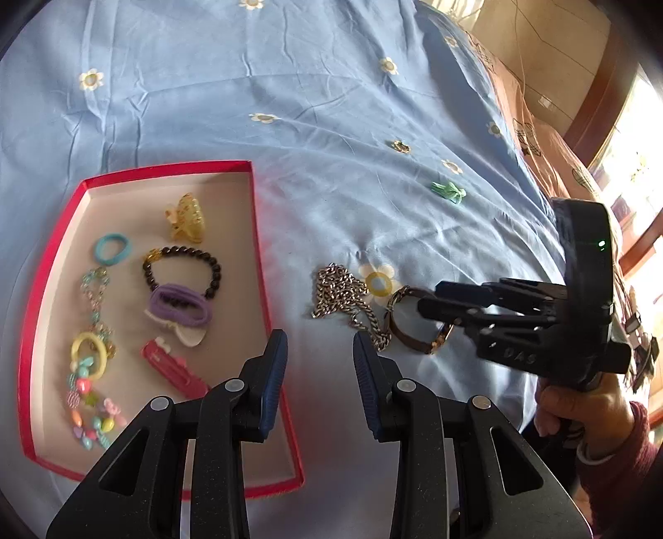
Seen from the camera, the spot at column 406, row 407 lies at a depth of 6.9 centimeters.
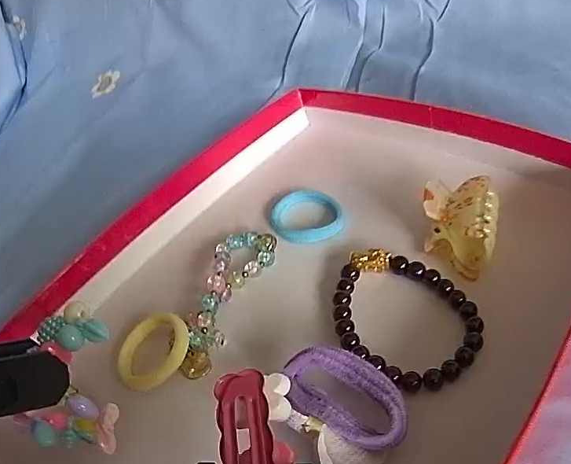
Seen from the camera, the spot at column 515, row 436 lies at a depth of 13.5 centimeters.
